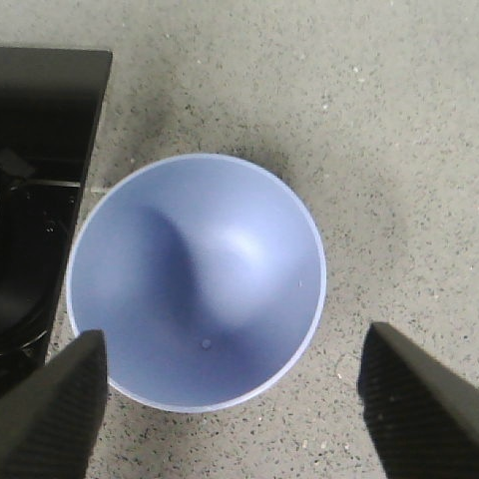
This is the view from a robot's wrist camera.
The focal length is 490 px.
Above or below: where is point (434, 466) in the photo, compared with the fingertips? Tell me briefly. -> Point (434, 466) appears below the fingertips in the photo.
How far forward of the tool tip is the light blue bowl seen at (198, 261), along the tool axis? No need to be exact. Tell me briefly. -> Around 216 mm to go.
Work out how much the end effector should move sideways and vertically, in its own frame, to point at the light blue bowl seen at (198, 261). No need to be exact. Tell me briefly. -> Go 26 mm to the left and 72 mm down.
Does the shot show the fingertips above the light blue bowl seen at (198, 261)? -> No.
